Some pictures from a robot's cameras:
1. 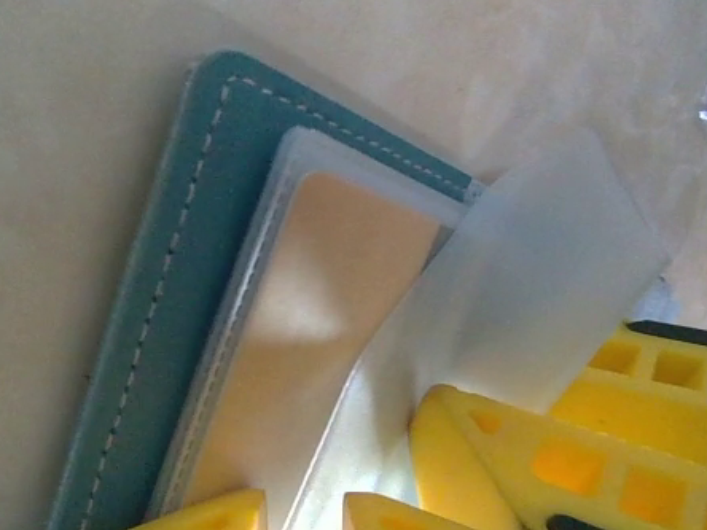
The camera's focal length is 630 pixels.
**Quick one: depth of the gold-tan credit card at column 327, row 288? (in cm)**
About 9.2 cm

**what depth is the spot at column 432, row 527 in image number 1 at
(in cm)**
About 7.7 cm

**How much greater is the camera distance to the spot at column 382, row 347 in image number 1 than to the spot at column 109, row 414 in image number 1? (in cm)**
About 2.9 cm

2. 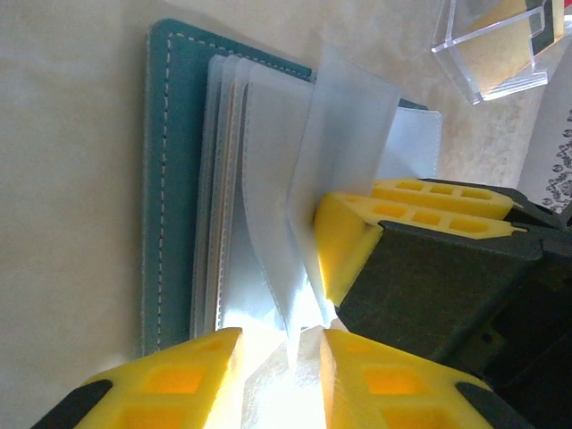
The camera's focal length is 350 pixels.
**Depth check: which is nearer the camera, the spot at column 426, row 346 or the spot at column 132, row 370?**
The spot at column 132, row 370

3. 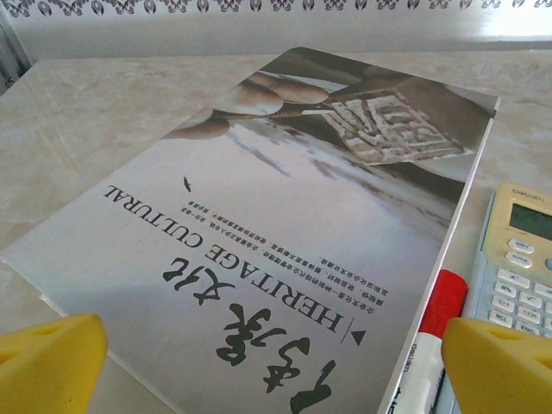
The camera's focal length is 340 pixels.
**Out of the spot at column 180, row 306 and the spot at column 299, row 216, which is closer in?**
The spot at column 180, row 306

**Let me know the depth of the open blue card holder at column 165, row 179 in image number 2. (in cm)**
About 8.1 cm

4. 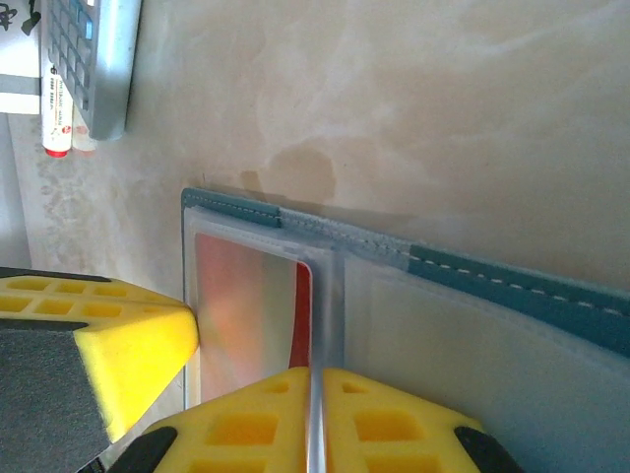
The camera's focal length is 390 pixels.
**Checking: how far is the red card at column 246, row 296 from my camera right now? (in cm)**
About 12.7 cm

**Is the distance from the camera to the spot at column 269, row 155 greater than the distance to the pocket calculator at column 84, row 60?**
No

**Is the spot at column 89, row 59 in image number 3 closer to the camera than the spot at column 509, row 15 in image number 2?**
No

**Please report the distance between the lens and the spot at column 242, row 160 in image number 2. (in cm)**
About 9.0 cm

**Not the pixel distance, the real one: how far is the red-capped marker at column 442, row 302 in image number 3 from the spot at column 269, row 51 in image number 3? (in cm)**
About 35.8 cm

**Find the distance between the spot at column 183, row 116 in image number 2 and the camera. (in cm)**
About 7.9 cm

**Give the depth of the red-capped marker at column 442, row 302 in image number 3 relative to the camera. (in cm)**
About 16.1 cm

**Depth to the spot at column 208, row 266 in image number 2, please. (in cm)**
About 9.3 cm

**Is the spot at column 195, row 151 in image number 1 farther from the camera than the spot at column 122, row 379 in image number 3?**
No

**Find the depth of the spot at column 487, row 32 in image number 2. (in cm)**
About 18.4 cm

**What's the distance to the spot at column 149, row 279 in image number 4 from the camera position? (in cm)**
About 19.5 cm

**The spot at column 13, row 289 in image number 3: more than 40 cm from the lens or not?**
No

